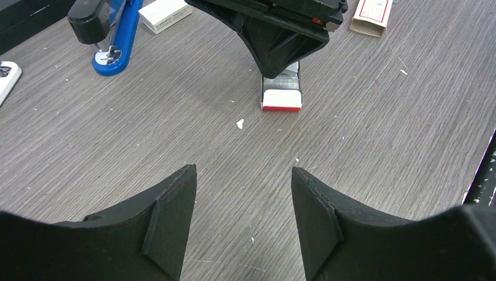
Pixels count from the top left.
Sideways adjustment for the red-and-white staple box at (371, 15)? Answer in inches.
5.6 inches to the right.
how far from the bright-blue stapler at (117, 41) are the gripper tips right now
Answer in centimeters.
It's 23.6 centimeters.
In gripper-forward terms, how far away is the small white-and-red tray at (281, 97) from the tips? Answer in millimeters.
100 millimeters more.
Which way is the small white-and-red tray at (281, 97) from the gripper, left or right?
The answer is right.
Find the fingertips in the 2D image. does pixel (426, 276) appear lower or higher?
Pixel (426, 276) is lower in the 2D image.
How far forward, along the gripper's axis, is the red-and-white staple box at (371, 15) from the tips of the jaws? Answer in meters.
0.211 meters along the approach axis.
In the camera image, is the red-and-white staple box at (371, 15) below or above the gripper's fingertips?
The red-and-white staple box at (371, 15) appears above the gripper's fingertips in the camera image.
